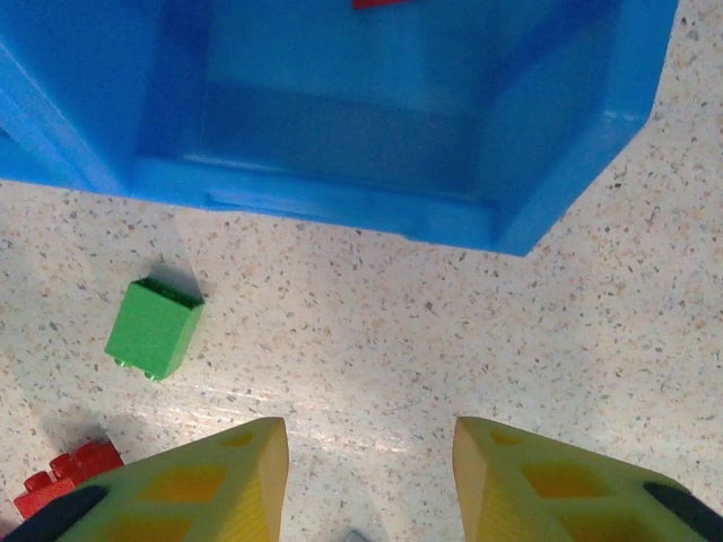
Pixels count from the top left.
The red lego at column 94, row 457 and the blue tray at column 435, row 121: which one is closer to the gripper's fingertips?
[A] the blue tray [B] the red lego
[A]

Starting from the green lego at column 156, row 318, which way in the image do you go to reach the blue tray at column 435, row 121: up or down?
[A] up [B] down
[A]

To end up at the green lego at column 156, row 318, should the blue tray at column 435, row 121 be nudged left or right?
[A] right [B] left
[B]

